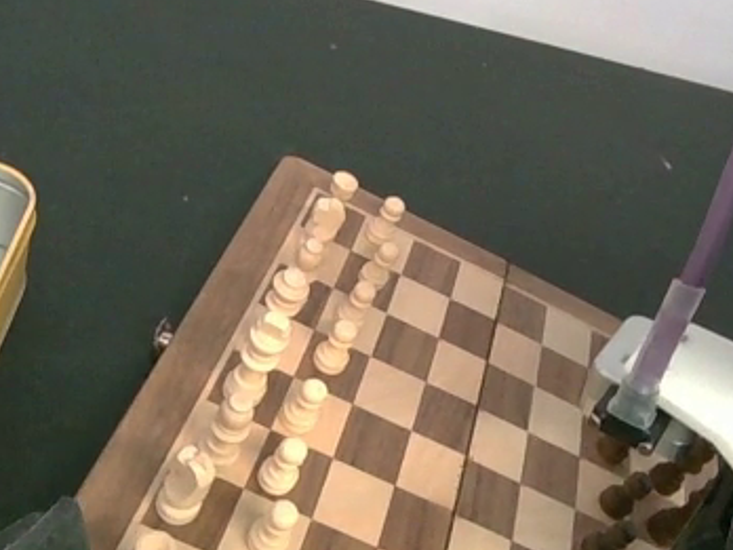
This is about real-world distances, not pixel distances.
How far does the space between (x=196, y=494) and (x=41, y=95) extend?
274 mm

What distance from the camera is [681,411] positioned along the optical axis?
25.9 cm

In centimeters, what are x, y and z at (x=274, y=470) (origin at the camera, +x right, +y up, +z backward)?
(-3.6, -7.8, -33.1)

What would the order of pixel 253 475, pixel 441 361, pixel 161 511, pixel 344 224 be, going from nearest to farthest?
pixel 161 511 < pixel 253 475 < pixel 441 361 < pixel 344 224

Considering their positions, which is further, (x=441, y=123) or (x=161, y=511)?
(x=441, y=123)

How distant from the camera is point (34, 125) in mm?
451

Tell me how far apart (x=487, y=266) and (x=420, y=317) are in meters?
0.068

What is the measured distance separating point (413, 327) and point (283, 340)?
4.39 inches

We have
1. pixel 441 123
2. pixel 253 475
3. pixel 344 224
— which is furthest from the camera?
pixel 441 123

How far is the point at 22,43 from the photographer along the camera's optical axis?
490mm

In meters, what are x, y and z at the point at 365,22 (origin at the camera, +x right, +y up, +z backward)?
(0.000, 0.198, -0.648)

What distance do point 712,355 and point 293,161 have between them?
0.272 meters

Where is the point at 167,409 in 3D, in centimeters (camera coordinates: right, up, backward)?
(-8.1, -5.5, -34.3)

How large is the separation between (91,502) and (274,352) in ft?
0.283

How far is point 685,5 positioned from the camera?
0.789 metres

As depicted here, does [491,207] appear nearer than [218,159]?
No

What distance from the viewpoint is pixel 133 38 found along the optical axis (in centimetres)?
53.1

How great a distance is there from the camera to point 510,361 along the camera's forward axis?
16.99 inches

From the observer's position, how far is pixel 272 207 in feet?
1.450

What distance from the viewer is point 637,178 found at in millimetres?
650

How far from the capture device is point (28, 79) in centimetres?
47.2

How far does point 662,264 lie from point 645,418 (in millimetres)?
347
